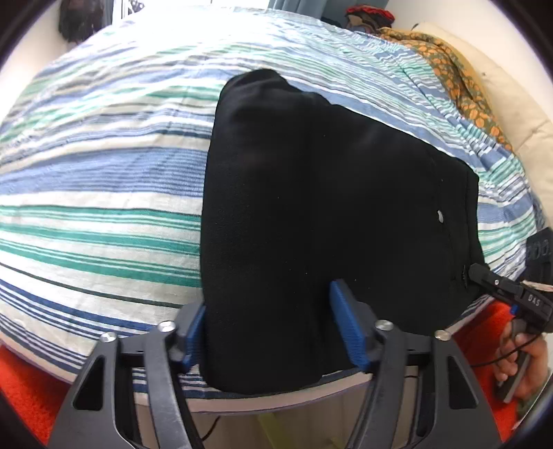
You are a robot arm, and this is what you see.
| range to the surface at (x=258, y=350) | 9.0 cm |
| depth of the surface at (x=399, y=238) | 14.5 cm |
| 3D dist the surface at (x=205, y=323) to the surface at (x=329, y=324) | 6.9 cm |
| 3D distance between the surface at (x=382, y=187) and the surface at (x=399, y=296) | 8.6 cm |
| the surface at (x=399, y=238) to the surface at (x=258, y=350) dist | 13.0 cm |
| distance camera to the surface at (x=205, y=323) | 8.8 cm |
| more distant of the surface at (x=399, y=296) / the surface at (x=228, y=208) | the surface at (x=399, y=296) |
| the surface at (x=382, y=187) camera range | 15.0 cm |
